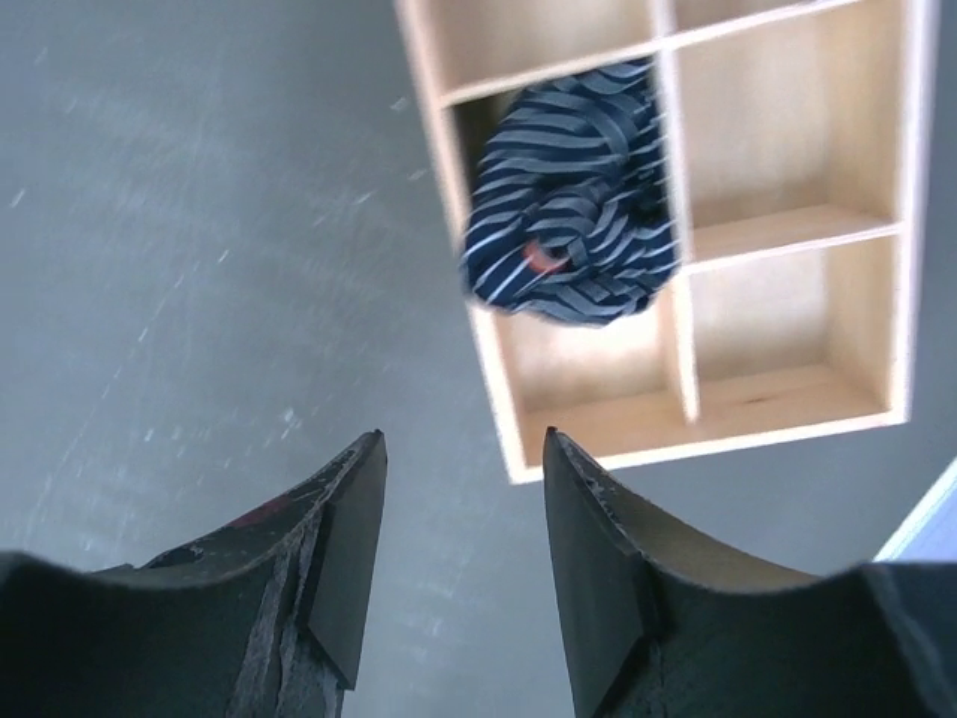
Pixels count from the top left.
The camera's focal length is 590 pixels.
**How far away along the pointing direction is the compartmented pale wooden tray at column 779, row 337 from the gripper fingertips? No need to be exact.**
It's 10 cm.

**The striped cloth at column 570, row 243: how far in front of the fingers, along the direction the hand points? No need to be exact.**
7 cm along the approach axis.

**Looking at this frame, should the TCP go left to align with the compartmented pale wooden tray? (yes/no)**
No

